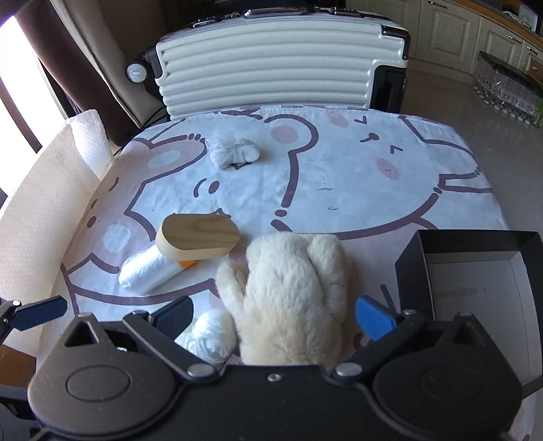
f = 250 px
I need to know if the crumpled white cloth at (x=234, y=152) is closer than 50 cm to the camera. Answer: Yes
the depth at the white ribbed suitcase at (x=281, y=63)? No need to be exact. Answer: 37 cm
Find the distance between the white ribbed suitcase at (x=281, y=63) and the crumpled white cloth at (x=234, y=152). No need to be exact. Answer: 19 cm
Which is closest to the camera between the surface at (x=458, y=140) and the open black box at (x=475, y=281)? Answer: The open black box at (x=475, y=281)
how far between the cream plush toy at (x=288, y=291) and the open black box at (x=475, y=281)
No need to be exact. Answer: 24 cm
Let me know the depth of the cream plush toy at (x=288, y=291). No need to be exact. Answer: 18 cm
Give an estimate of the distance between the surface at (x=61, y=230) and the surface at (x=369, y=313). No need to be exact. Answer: 48 cm
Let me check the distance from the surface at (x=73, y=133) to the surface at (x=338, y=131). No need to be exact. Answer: 48 cm
